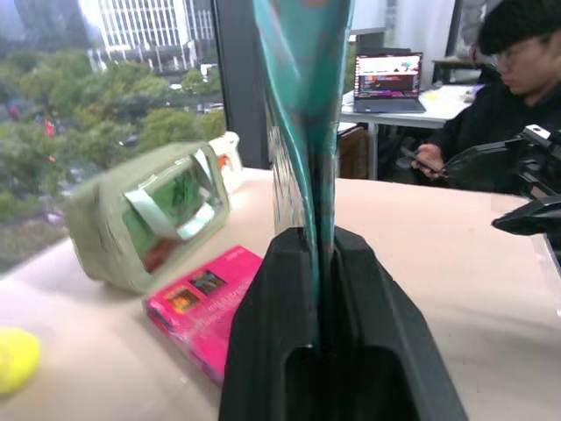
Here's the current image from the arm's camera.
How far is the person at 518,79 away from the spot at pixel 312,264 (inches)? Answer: 41.9
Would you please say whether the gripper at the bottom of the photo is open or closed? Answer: The gripper looks closed, with its jaws together around a teal item.
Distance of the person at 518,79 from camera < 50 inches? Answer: yes
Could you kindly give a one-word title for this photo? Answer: Gripping
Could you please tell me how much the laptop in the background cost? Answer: Can't tell from the photo.
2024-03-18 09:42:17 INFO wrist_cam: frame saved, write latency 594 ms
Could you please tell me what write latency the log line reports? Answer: The log line reports a write latency of 594 ms.
